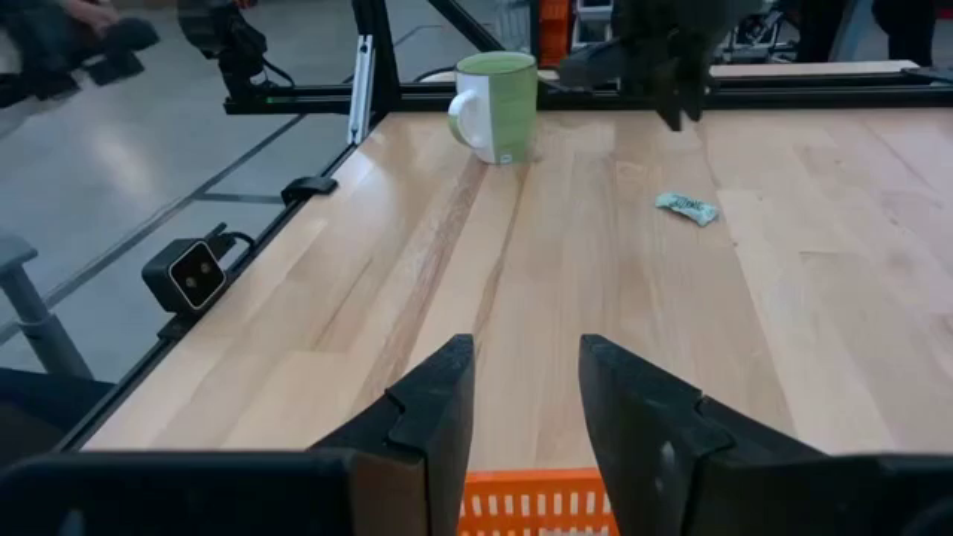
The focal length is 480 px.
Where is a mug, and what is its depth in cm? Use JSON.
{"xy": [495, 101], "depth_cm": 49.0}
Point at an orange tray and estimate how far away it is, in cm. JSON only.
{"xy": [521, 503], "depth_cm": 20.5}
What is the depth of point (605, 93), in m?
0.643
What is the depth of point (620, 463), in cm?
8.3
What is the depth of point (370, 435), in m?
0.062
